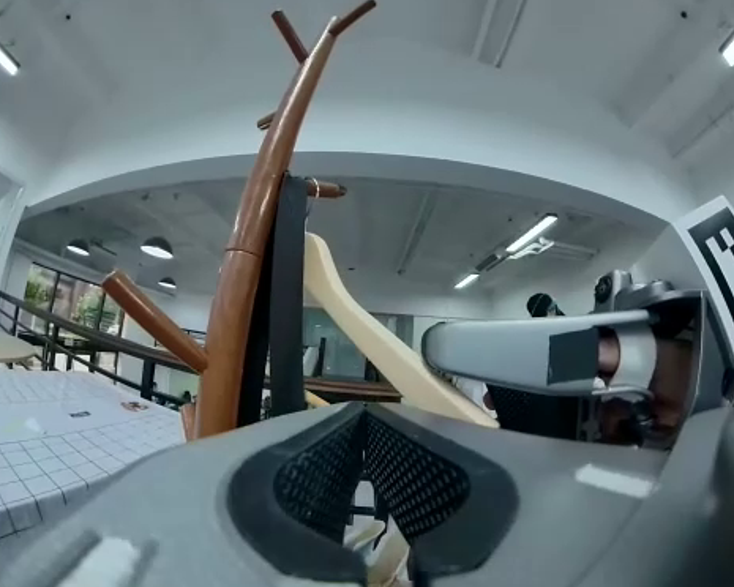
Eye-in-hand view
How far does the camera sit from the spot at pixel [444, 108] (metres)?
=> The depth is 1.220 metres.
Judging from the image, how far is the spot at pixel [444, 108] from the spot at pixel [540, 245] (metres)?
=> 2.922 metres or so.
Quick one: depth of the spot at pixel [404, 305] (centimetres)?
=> I'd estimate 531.7 centimetres.
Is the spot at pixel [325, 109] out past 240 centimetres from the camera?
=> No
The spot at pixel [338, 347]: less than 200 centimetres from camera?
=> No
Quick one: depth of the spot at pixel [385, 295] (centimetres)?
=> 534.3 centimetres, roughly.
